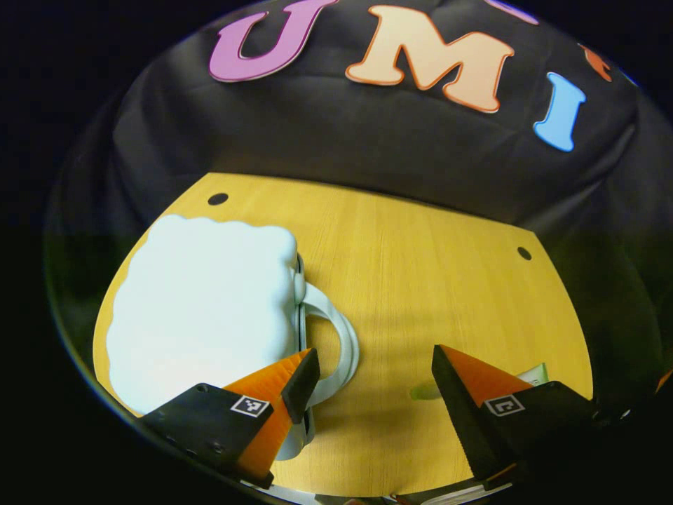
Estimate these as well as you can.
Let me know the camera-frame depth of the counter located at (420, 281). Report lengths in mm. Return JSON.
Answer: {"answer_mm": 364}
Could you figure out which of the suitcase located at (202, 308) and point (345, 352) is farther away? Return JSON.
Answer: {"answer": "point (345, 352)"}
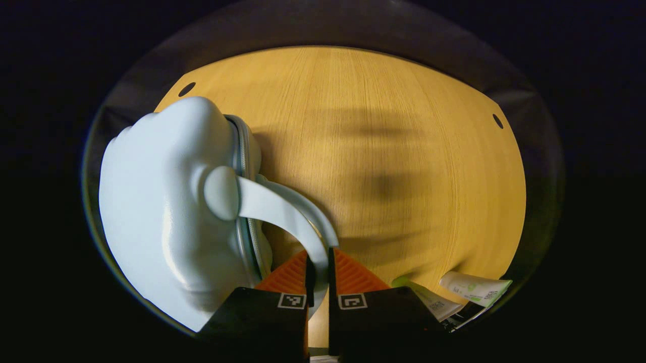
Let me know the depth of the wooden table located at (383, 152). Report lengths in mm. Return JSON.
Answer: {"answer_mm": 182}
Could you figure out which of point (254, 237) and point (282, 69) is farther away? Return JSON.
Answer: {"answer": "point (282, 69)"}
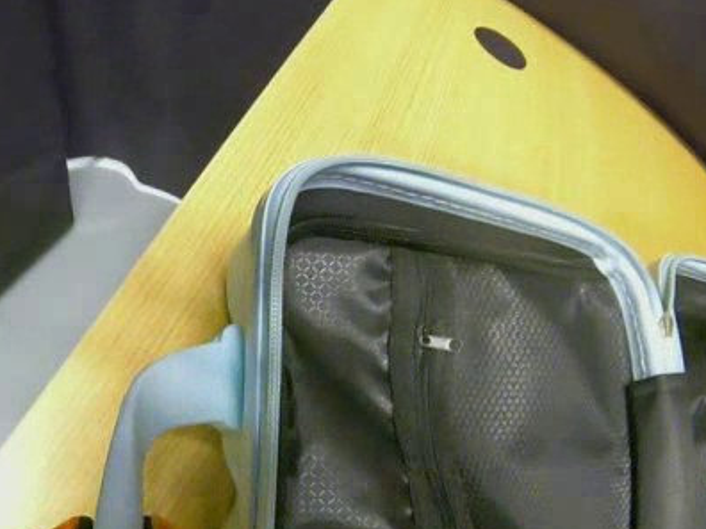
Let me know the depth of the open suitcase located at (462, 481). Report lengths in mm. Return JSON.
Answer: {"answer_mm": 216}
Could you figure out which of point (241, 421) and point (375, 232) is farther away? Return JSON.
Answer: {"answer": "point (375, 232)"}
